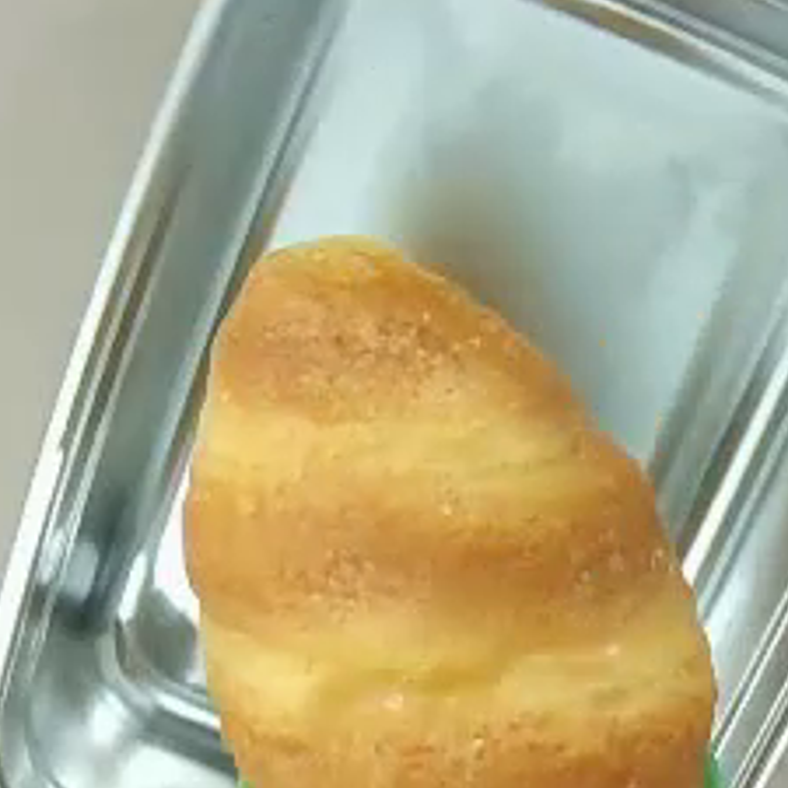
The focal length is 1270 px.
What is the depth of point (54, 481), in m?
0.19
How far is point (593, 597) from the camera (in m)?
0.11
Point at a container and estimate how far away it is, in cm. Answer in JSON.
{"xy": [733, 183], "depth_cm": 23.1}
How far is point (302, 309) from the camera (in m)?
0.11
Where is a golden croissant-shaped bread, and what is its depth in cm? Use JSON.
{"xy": [460, 667], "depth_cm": 10.9}
